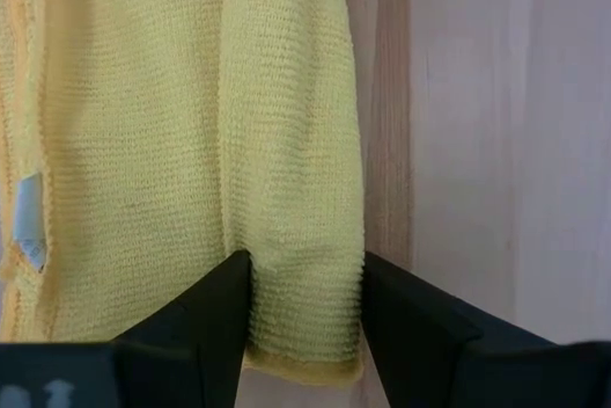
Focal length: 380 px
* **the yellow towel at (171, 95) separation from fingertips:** 6.3 centimeters
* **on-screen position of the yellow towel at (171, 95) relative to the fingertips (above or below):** above
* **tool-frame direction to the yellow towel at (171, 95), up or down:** up
